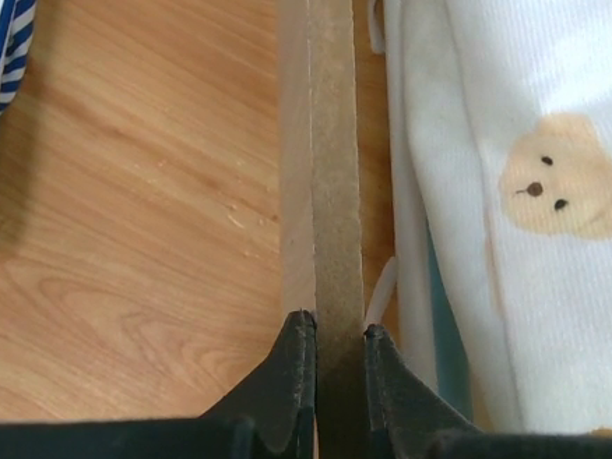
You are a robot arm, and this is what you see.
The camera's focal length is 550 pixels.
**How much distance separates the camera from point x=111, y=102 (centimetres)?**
29.7 centimetres

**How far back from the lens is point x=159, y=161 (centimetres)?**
29.4 centimetres

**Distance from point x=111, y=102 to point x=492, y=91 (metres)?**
0.201 metres

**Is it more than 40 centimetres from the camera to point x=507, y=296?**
no

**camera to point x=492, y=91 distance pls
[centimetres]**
18.1 centimetres

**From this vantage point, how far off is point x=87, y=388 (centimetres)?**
26.6 centimetres

